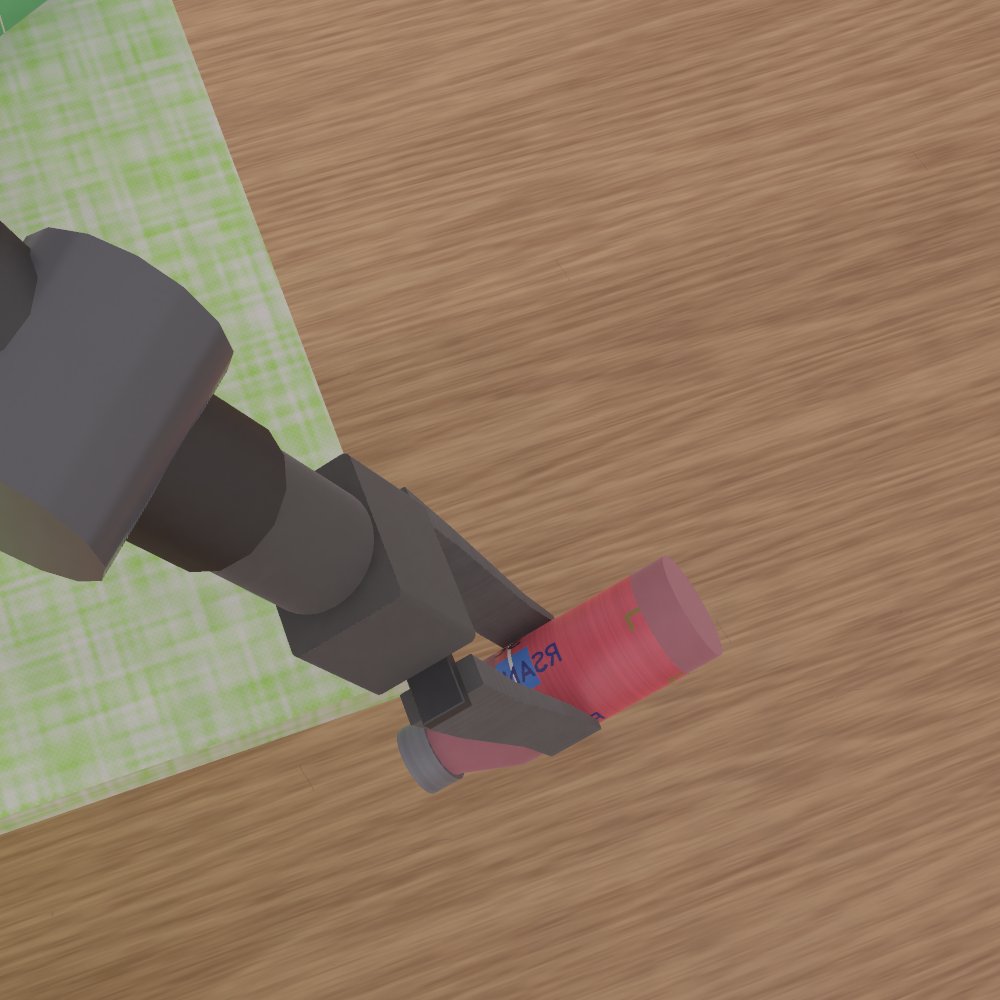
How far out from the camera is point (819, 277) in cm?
175.0

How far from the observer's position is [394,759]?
1.538 meters

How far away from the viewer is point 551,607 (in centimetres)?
160.0

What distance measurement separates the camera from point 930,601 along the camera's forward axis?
1626 mm

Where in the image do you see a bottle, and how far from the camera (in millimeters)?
(584, 666), 703 millimeters

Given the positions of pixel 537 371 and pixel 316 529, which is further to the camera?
pixel 537 371

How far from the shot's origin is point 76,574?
1.550 feet

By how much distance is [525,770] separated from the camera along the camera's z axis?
154.1 centimetres

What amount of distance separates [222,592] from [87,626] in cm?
6.3

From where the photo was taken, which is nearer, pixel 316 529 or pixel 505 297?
pixel 316 529

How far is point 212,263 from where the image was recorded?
0.904 metres

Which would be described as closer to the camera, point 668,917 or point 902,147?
point 668,917

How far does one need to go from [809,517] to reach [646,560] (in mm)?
158

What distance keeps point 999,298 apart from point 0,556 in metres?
1.184

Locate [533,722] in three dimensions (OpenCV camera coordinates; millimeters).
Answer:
(12, 82, 668)

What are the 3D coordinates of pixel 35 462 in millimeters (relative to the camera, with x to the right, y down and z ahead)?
(-111, -9, 433)

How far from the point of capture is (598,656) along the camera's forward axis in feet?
2.302

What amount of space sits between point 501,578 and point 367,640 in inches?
5.15
